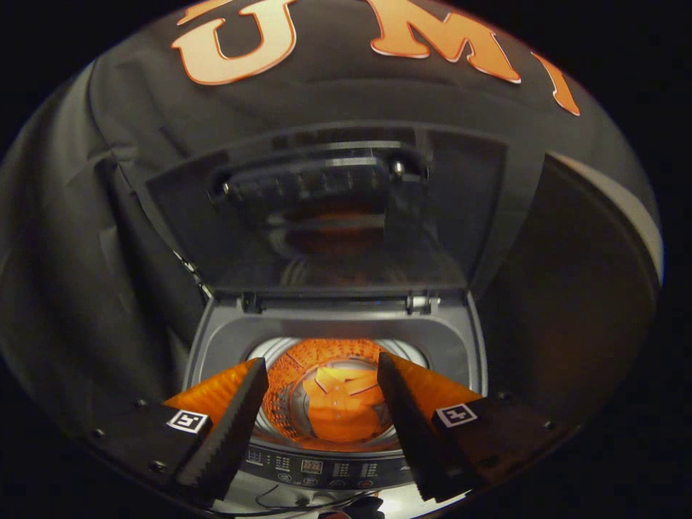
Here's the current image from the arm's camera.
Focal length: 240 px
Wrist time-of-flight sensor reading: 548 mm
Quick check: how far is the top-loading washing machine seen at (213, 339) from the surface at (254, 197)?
~227 millimetres
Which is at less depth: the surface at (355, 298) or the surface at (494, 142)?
The surface at (494, 142)
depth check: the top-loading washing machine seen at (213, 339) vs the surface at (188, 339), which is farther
The surface at (188, 339)
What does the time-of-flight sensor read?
548 mm
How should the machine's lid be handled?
Hold its edge and move it gently.
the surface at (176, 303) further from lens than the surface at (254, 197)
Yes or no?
Yes
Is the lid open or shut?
The lid is open.
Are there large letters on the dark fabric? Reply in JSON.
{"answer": "yes"}
